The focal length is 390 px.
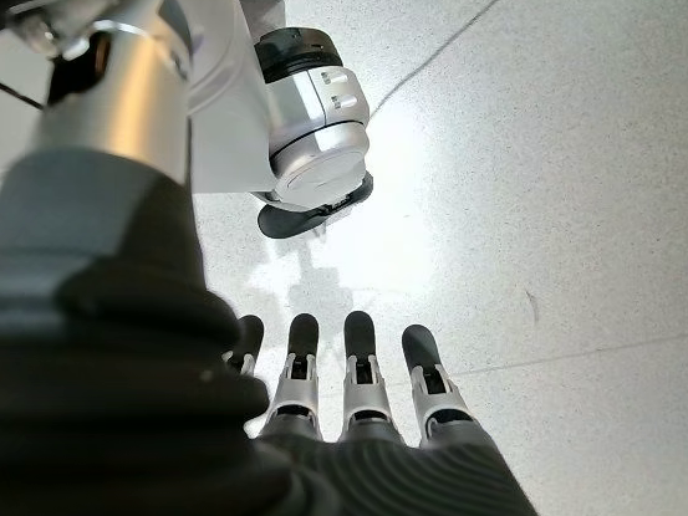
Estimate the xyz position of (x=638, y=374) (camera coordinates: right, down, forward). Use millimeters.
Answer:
(427, 170, 624)

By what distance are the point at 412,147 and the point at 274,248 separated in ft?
0.826

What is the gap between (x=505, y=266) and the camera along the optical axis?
59.7 cm

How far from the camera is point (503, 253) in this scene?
594 millimetres

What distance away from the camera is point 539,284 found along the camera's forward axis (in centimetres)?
60.1

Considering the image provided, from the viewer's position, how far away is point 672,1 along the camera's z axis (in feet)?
1.815

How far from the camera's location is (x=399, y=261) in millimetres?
594

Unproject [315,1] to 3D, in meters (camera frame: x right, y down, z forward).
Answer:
(-0.041, -0.355, 0.542)

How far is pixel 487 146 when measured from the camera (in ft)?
1.881

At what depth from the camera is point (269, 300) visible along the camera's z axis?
0.599m

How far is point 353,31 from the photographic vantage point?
54.8 centimetres

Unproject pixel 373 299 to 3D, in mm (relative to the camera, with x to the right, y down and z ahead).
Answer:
(44, 63, 601)

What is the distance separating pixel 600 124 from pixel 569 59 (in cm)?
9.9

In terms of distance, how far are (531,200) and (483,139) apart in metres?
0.111

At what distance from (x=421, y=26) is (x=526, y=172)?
25.0 centimetres

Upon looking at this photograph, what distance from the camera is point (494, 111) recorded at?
568 millimetres

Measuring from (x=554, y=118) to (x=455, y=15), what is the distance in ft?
0.642

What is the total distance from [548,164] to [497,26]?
201mm
